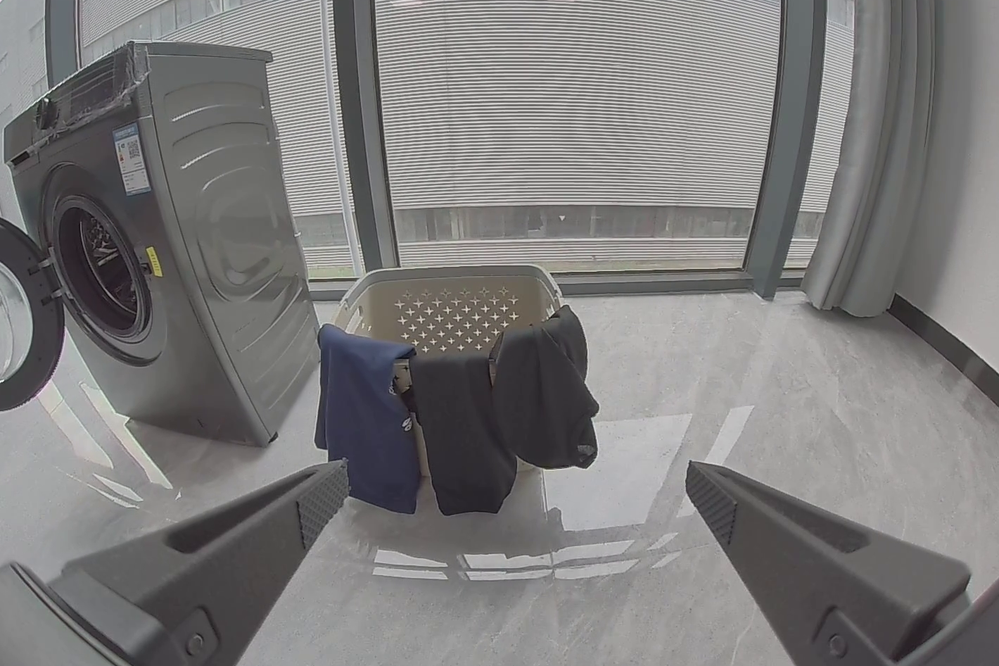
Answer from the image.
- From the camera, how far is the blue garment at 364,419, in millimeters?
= 505
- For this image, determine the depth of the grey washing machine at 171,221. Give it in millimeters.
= 460
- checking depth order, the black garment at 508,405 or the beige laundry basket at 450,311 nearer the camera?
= black garment
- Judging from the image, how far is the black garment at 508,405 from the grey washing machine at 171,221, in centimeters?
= 61.8
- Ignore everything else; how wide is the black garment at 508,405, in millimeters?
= 137
